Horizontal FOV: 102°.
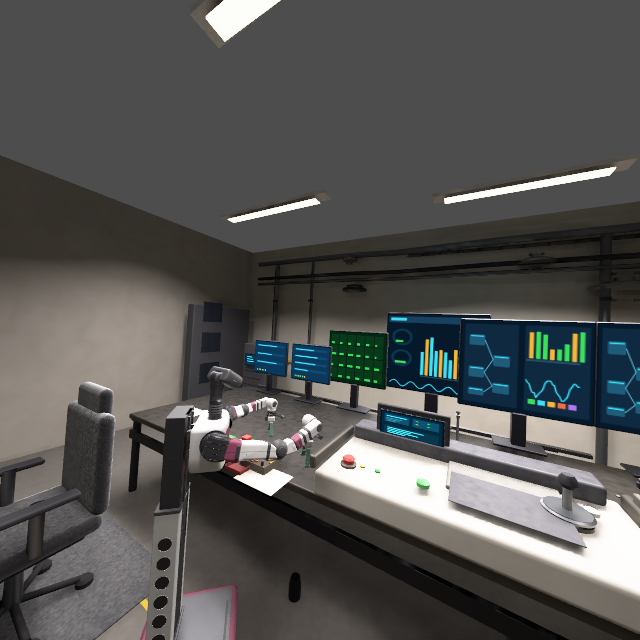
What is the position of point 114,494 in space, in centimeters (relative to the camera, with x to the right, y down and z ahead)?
(-197.3, 167.5, 245.8)

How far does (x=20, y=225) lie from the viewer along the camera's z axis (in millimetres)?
2947

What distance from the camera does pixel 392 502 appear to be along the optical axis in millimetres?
1245

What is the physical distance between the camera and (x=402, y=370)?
9.074 feet

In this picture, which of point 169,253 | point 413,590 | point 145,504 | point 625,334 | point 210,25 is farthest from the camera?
point 169,253

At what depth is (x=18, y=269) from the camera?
2.94 m

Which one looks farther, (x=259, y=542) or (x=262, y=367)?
(x=262, y=367)

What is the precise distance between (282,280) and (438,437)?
4.57m

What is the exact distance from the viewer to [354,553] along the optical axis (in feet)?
4.41

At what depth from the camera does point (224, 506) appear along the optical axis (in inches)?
93.61

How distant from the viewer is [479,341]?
2.35 metres

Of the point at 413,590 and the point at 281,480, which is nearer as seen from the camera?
the point at 281,480

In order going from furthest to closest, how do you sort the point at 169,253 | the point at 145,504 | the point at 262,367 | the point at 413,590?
the point at 169,253 → the point at 262,367 → the point at 145,504 → the point at 413,590

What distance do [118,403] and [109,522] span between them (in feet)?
7.21

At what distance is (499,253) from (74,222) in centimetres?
580.8

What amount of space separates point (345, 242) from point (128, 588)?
4878 mm

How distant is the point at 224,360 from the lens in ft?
16.29

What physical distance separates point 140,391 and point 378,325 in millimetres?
4059

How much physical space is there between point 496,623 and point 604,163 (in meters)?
3.39

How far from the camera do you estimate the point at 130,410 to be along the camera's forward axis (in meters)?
3.98

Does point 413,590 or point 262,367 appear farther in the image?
point 262,367

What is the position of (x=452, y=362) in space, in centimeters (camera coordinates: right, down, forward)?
(131.1, 42.0, 253.3)

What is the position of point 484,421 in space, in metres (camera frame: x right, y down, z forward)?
(2.353, 1.452, 3.663)
